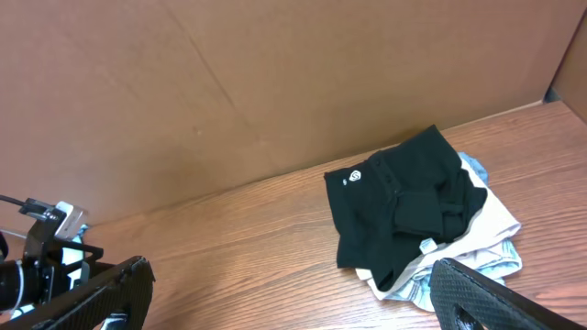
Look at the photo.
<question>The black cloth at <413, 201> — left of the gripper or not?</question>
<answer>no</answer>
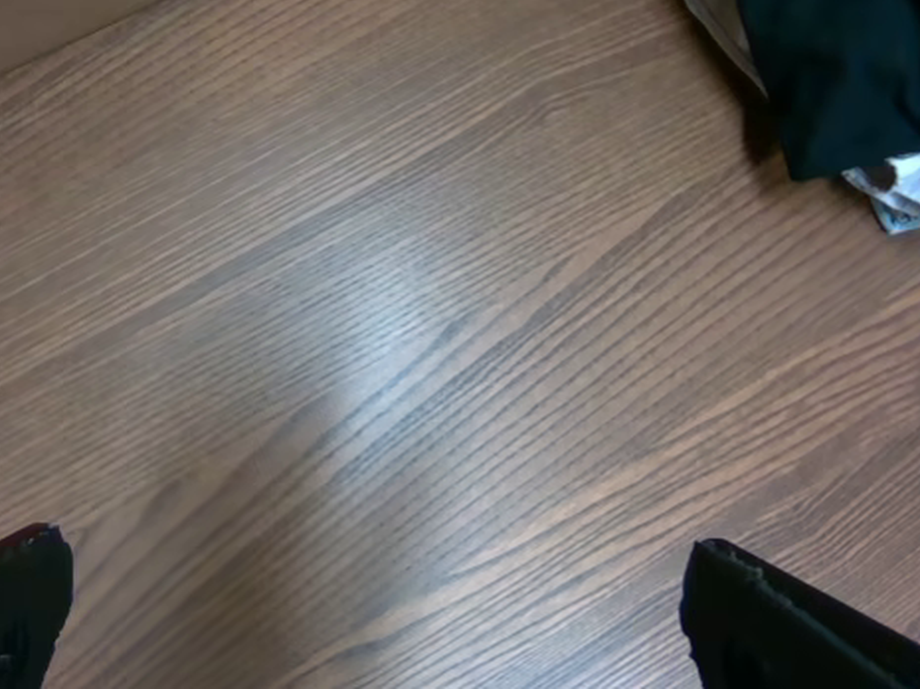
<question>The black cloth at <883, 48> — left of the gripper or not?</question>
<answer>no</answer>
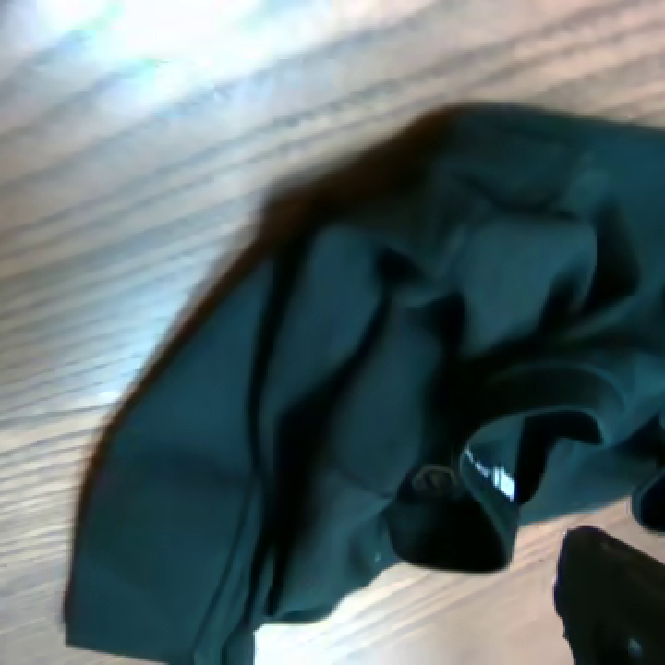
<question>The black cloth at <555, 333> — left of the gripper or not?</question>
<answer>no</answer>
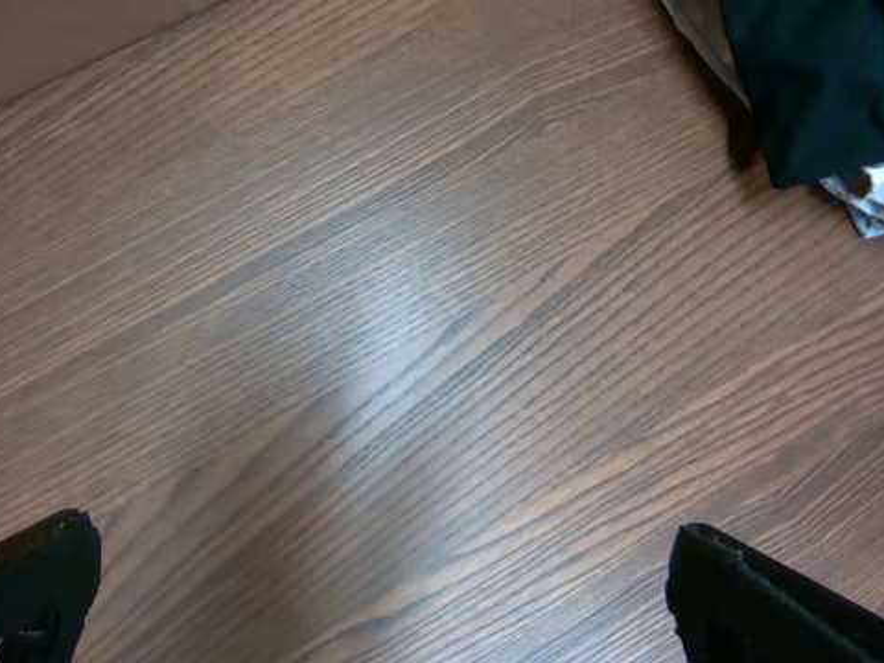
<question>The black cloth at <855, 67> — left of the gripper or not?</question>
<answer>no</answer>
